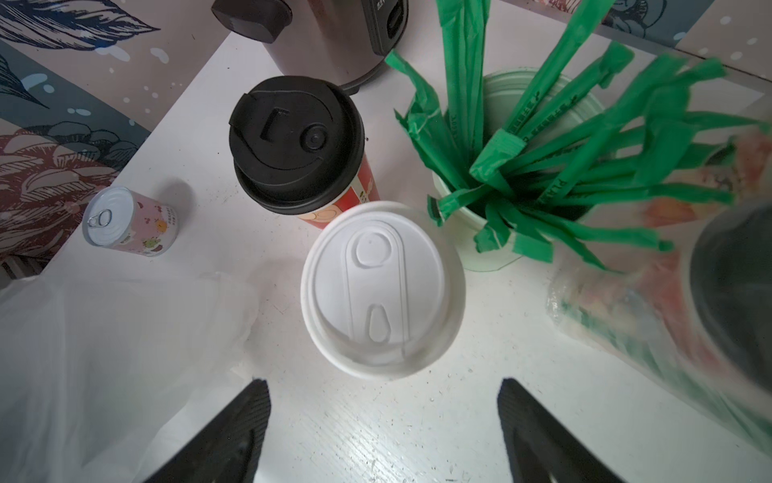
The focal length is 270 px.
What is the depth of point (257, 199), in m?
0.171
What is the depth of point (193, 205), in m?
0.391
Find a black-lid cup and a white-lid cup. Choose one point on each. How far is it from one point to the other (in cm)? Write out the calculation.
Black-lid cup: at (296, 142), depth ≈ 16.1 cm
White-lid cup: at (383, 287), depth ≈ 13.4 cm
Difference in the image plane ≈ 9.2 cm
Depth difference = 16.1 - 13.4 = 2.7 cm
Distance = sqrt(difference in the image plane^2 + depth difference^2) = sqrt(9.2^2 + 2.7^2) = 9.6 cm
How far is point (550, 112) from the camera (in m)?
0.176
